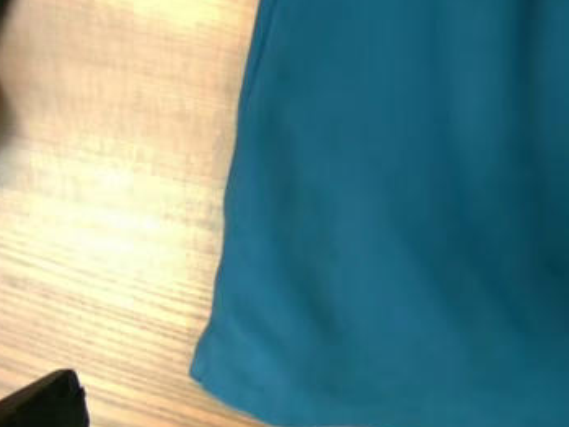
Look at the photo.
Prompt: What's the straight distance from point [489, 157] over to point [48, 383] (inches)?
Response: 6.9 inches.

Prompt: What's the straight distance from point [142, 357] over to point [558, 341] (inches)?
Response: 8.5 inches.

Prompt: What's the straight distance from point [317, 30] over to point [302, 395] (inches)?
Response: 7.0 inches.

